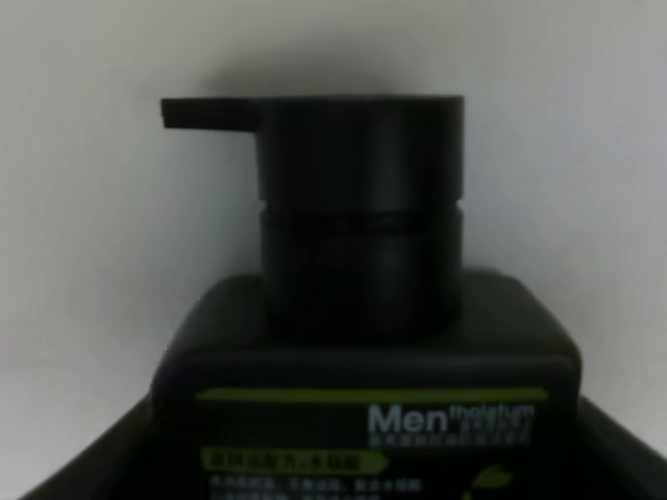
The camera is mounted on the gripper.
Query: The dark bottle seen at (x=365, y=370) — depth?
Result: 8.9 cm
Query: How should I move — left/right, up/down — so the gripper aims at the dark bottle seen at (x=365, y=370)?
Result: Right: 0.0 cm, up: 2.6 cm
